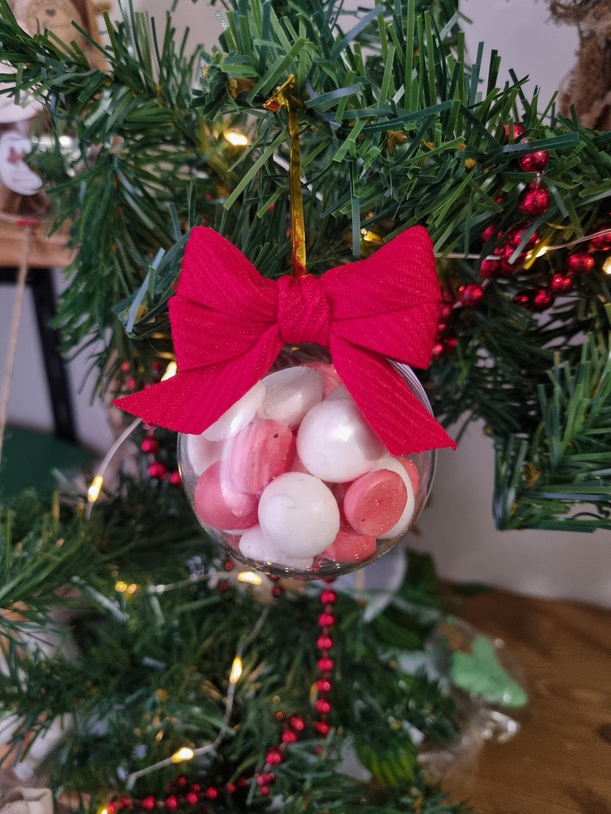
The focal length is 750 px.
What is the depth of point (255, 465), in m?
0.226
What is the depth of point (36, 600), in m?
0.304
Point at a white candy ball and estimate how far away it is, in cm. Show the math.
Pixel: (298, 515)
Edge pixels: (287, 472), (309, 557)
Apparent size = √((309 - 287)² + (557 - 472)²) = 88 px
Actual size ≈ 2.6 cm
Distance = focal length × actual size / apparent size = 750 × 2.6 / 88 = 22.2 cm
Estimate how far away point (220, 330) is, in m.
0.227
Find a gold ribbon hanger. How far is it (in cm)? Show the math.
Pixel: (292, 174)
Edge pixels: (289, 77), (300, 277)
Apparent size = √((300 - 289)² + (277 - 77)²) = 200 px
Actual size ≈ 5.9 cm
Distance = focal length × actual size / apparent size = 750 × 5.9 / 200 = 22.1 cm
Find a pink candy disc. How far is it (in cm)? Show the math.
Pixel: (260, 454)
Edge pixels: (236, 485), (284, 424)
Apparent size = √((284 - 236)² + (485 - 424)²) = 78 px
Actual size ≈ 2.4 cm
Distance = focal length × actual size / apparent size = 750 × 2.4 / 78 = 23.1 cm
